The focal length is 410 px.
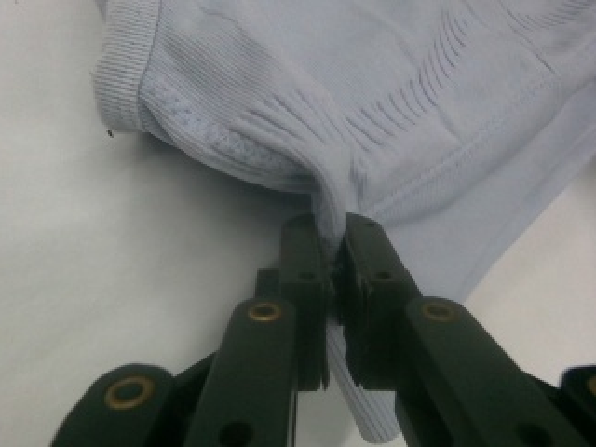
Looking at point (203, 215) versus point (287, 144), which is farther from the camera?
point (203, 215)

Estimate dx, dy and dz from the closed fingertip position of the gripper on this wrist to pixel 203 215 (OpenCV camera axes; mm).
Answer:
(-39, -10, 24)

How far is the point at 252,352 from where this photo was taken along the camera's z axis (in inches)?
2.44

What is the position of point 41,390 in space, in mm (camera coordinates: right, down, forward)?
(-66, 43, 102)

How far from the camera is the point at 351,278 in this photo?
0.288 ft

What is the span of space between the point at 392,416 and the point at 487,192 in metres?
0.12

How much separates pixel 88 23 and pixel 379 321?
0.14m

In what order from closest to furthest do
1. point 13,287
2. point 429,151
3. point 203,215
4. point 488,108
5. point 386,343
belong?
point 386,343 → point 13,287 → point 203,215 → point 429,151 → point 488,108

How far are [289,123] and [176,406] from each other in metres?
0.06

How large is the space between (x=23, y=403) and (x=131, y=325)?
31mm

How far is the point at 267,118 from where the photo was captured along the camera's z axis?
3.66 inches

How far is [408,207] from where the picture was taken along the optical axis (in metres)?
0.15

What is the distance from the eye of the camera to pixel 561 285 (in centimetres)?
22.7

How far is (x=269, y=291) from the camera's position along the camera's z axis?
8.7 centimetres

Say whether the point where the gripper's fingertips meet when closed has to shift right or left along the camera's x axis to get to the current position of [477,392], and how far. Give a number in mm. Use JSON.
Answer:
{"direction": "right", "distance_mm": 17}

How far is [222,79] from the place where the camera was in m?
0.09

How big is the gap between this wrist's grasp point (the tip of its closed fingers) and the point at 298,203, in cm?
4.4

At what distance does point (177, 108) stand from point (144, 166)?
4.8cm

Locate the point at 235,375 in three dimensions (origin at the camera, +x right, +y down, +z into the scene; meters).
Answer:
(-0.009, 0.022, 0.057)

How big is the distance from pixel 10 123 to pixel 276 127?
0.274ft

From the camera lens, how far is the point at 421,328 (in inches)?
2.64

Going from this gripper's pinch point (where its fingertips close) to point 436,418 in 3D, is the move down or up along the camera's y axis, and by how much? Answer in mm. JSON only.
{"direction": "down", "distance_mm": 24}

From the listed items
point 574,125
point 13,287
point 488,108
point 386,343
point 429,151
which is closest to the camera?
point 386,343

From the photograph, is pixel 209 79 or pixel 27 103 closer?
pixel 209 79

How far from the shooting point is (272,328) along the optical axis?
6.8cm

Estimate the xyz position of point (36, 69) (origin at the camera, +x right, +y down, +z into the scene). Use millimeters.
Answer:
(-82, -48, 124)

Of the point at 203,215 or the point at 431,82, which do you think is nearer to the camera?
the point at 203,215
